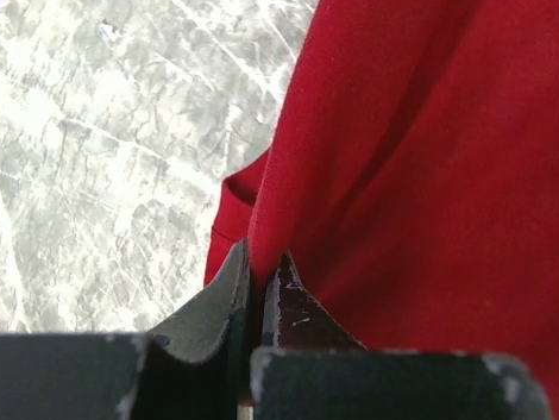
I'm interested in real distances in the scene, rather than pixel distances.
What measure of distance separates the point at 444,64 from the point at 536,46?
0.036 m

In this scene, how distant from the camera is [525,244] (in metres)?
0.180

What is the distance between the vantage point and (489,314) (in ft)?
0.601

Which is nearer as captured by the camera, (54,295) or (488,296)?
(488,296)

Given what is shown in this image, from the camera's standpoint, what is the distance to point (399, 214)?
7.48 inches

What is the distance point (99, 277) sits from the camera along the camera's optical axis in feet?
0.862

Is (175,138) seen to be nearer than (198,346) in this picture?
No

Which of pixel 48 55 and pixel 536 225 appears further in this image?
pixel 48 55

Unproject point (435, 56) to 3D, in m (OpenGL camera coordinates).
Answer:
(0.063, 0.062, -0.184)

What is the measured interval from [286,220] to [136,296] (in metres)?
0.143

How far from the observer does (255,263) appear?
12.5 cm

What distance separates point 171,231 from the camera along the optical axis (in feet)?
0.812

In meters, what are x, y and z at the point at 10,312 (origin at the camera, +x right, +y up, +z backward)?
(-0.164, -0.062, -0.284)

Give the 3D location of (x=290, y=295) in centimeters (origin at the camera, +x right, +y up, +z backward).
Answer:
(0.2, -1.8, -10.1)

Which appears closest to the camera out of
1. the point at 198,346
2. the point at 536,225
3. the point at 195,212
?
the point at 198,346

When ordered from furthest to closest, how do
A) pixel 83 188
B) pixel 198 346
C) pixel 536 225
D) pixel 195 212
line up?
pixel 83 188, pixel 195 212, pixel 536 225, pixel 198 346

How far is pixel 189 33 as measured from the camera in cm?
24.8

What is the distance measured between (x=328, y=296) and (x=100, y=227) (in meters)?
0.144

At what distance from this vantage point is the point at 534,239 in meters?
0.179

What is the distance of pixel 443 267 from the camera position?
0.188 m

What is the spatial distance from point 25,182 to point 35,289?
65mm

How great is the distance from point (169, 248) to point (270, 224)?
12.2 cm

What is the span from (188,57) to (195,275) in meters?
0.115
